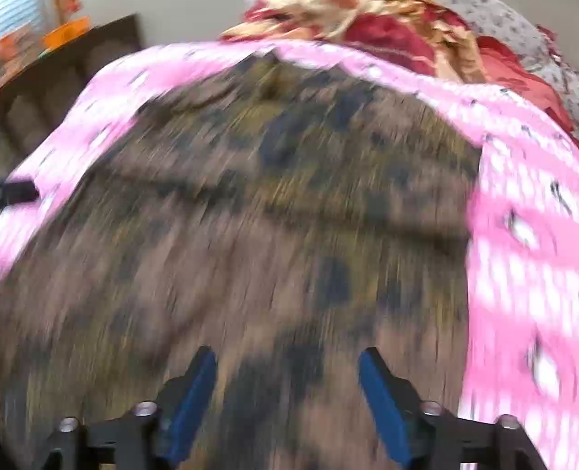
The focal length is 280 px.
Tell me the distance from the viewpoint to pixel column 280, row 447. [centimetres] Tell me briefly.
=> Estimated at 11.4 centimeters.
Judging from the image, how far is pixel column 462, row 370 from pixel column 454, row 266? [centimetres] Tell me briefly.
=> ~7.9 centimeters
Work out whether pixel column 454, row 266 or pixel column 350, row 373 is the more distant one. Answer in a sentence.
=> Pixel column 454, row 266 is further.
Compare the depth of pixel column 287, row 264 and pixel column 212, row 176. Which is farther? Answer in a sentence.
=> Pixel column 212, row 176, it's more distant.
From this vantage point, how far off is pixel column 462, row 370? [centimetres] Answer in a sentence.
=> It's roughly 13.0 centimeters from the lens.
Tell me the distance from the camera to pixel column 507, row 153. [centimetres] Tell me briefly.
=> 26.3 centimeters or so.
